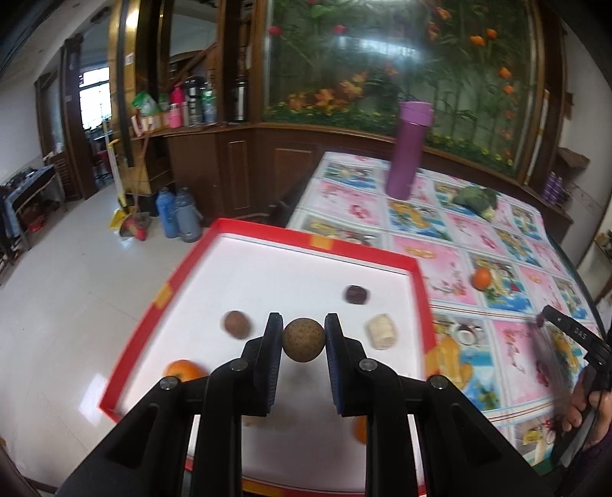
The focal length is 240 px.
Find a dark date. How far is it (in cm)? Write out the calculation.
Location: (356, 294)
Edges: (343, 293), (369, 297)
Size in pixels = √((369 - 343)² + (297 - 293)²) = 26 px
True size ≈ 2.8 cm
Depth = focal length · true size / size in pixels = 240 · 2.8 / 26 = 25.8 cm
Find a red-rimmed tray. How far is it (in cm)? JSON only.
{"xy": [367, 254], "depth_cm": 28.7}
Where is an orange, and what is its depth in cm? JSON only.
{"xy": [182, 371], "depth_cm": 14.0}
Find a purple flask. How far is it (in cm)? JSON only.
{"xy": [408, 153], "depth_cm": 41.6}
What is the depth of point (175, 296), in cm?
21.7
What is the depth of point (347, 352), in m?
0.088
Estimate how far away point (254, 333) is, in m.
0.208
